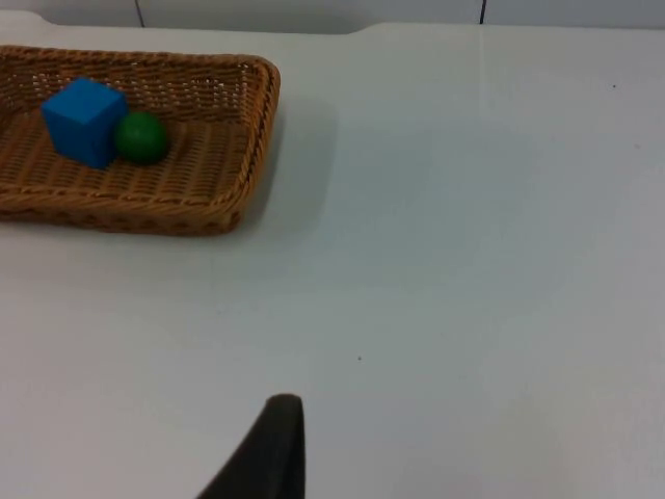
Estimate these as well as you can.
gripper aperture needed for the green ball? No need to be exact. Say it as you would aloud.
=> Forty-four millimetres
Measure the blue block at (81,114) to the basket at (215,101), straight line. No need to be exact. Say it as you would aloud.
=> One hundred twenty-three millimetres
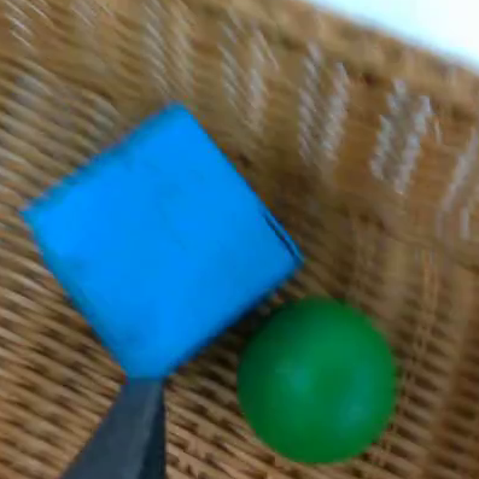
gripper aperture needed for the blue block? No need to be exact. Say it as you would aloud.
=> Fifty-eight millimetres
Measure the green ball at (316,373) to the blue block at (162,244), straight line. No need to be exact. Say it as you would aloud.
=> Fifty-eight millimetres
